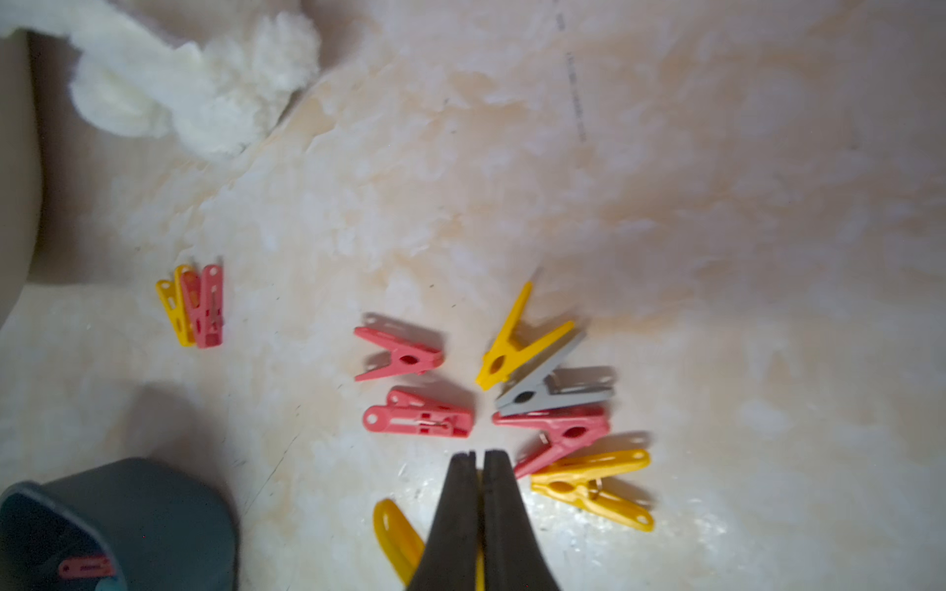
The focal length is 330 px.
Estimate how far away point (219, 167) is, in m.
0.247
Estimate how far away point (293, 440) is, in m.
0.225
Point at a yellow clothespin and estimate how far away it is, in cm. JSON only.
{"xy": [569, 481], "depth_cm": 15.7}
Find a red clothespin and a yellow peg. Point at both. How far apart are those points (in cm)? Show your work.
Red clothespin: pixel (412, 415), depth ≈ 17.3 cm
Yellow peg: pixel (169, 290), depth ≈ 25.5 cm
Difference in the image plane ≈ 21.2 cm
Depth difference = 25.5 - 17.3 = 8.2 cm
Straight-line distance = √(difference in the image plane² + depth difference²) = √(21.2² + 8.2²) = 22.7 cm
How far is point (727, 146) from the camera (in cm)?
14.5
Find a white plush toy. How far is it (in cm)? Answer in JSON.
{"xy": [152, 84], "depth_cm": 16.9}
